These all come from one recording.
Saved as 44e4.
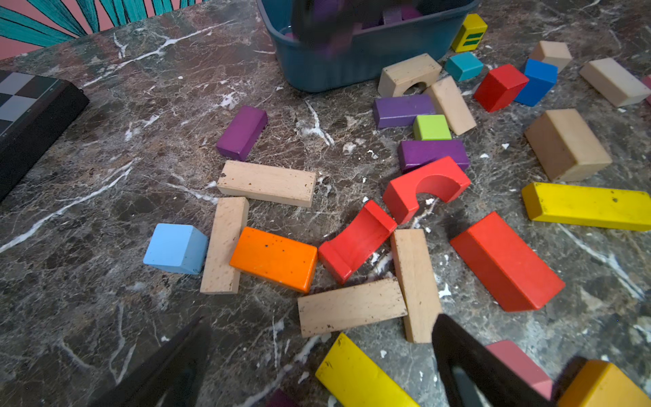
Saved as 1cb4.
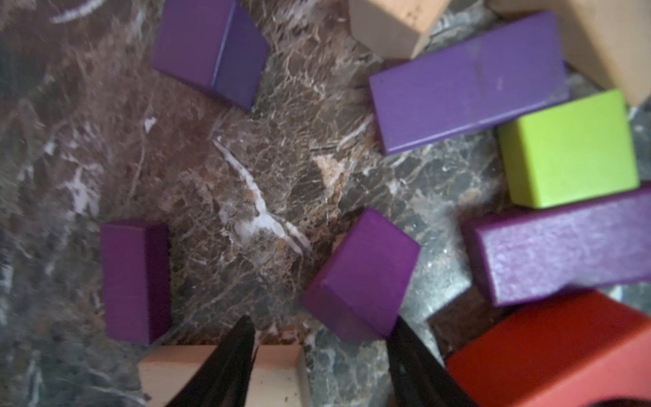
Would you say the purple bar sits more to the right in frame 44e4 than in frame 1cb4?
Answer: no
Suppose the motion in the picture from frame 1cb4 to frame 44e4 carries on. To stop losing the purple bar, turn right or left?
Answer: left
